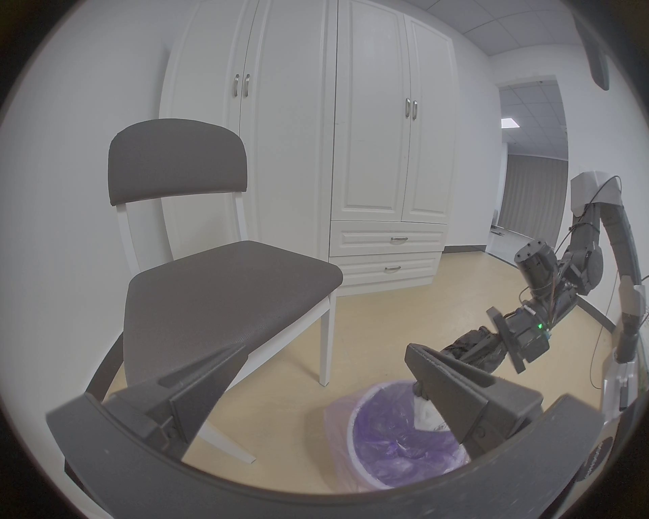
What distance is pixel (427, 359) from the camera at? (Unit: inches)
It's about 2.6 in away.

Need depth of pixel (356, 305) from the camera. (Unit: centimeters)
Approximately 93.8 cm.

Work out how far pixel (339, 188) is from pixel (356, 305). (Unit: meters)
0.616 m or so.

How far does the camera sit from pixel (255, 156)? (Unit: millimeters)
Approximately 632 mm.

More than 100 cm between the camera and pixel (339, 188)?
no

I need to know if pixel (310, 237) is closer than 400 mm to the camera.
no

